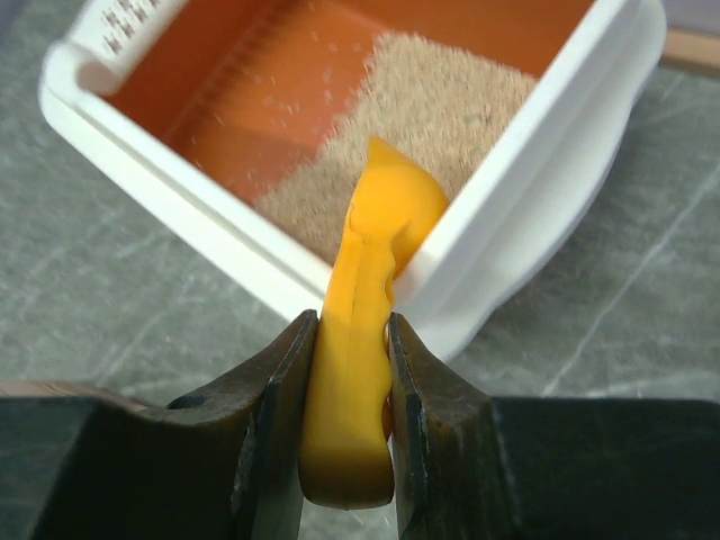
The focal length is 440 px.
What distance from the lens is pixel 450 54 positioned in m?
0.375

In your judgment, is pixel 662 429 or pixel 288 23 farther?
pixel 288 23

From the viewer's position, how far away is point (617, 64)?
0.737 feet

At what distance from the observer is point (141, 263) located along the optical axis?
41.5 cm

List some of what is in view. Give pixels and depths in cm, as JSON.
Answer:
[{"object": "scoop", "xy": [377, 225], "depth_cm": 18.1}]

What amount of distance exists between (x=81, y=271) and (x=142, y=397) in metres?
0.144

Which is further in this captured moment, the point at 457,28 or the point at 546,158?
the point at 457,28

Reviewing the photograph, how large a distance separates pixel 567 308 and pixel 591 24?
7.81 inches

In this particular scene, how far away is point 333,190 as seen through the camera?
377 mm

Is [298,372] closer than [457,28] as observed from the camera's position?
Yes

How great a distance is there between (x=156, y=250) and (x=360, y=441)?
1.225 ft

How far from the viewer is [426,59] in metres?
0.382

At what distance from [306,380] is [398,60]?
1.158 ft

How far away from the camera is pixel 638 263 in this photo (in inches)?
12.85

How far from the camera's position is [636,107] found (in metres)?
0.355

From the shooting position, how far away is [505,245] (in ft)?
0.726

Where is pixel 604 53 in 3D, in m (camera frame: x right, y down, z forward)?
(0.113, -0.103, 0.210)

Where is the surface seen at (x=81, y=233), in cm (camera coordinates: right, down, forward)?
(-28.7, -3.4, 43.8)
